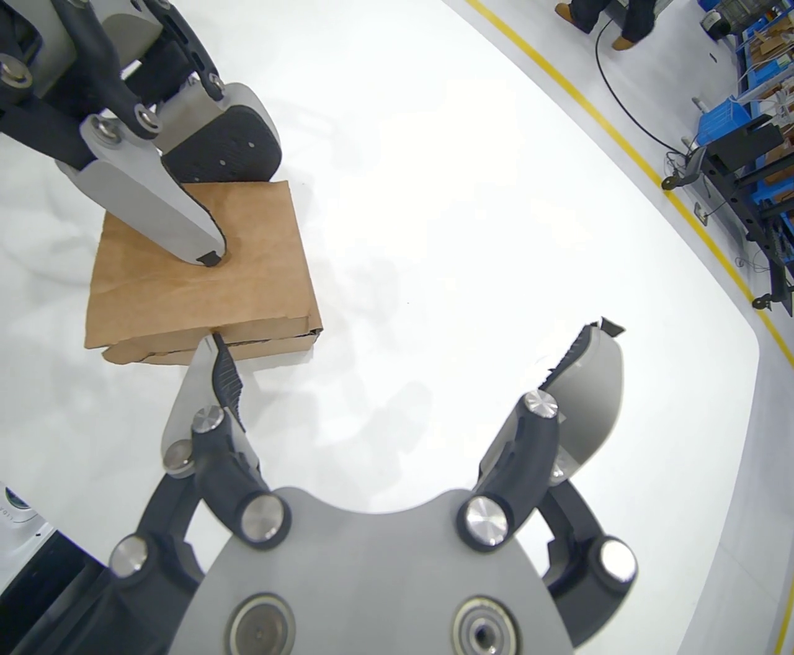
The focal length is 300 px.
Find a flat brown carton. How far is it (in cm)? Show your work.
Pixel: (204, 291)
Opposite edges: (90, 284), (306, 263)
Apparent size = √((306 - 90)² + (284 - 263)²) = 217 px
True size ≈ 8.5 cm
Distance from the camera = focal length · true size / apparent size = 300 · 8.5 / 217 = 11.8 cm
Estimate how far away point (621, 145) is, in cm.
148.9
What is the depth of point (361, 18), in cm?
29.2
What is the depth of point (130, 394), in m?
0.187
